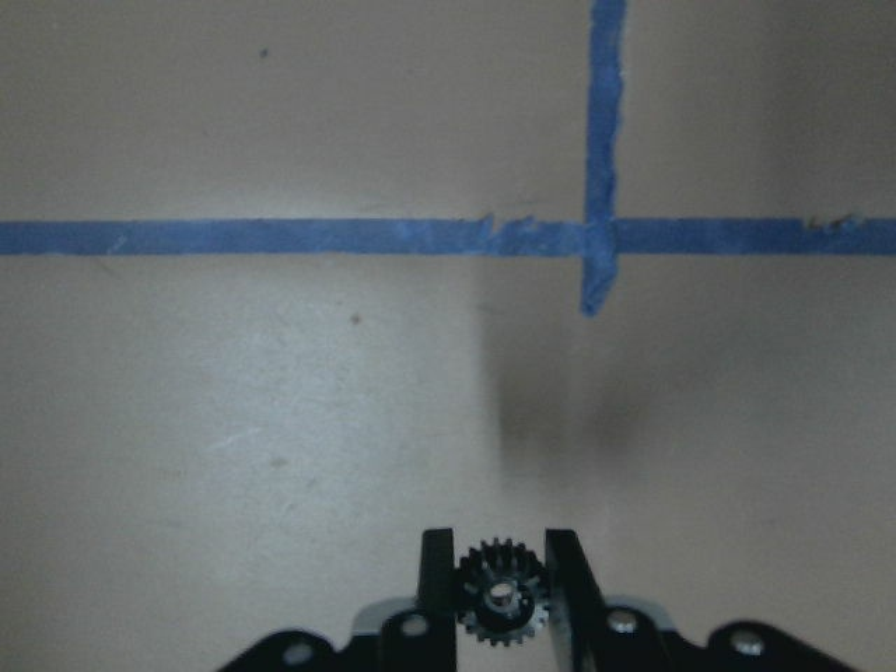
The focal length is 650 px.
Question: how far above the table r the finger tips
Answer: The drop is 0.039 m.

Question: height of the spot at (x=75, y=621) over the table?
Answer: It's 0.000 m up.

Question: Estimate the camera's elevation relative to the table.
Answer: It's 0.187 m up.

